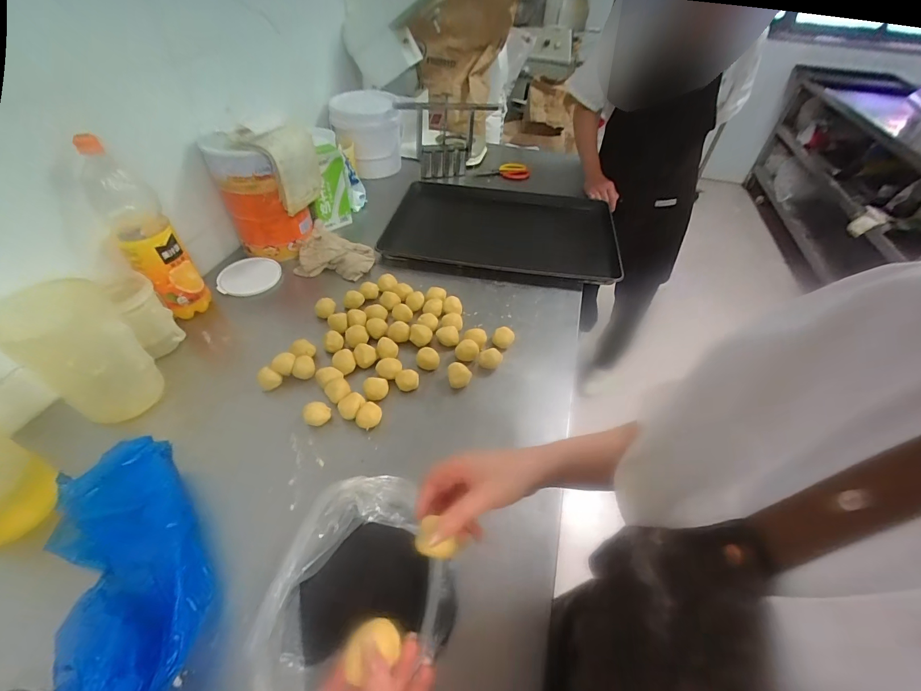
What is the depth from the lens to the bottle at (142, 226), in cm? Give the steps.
Opposite edges: (80, 134), (198, 314)
Real span parallel to the image plane ≈ 39.0 cm
Apparent span = √((198 - 80)² + (314 - 134)²) = 215 px
Focal length ≈ 390 px
Depth = focal length · real span / apparent span = 390 · 39.0 / 215 = 70.7 cm
